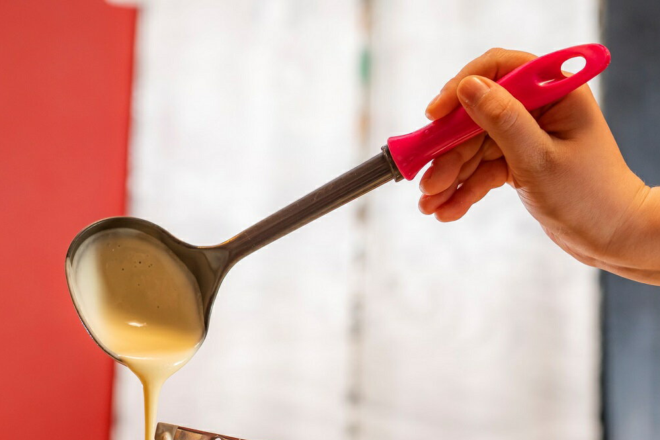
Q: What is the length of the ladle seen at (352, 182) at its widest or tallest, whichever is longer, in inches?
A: ~12.1 inches
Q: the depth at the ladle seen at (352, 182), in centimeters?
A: ~73.5 centimeters
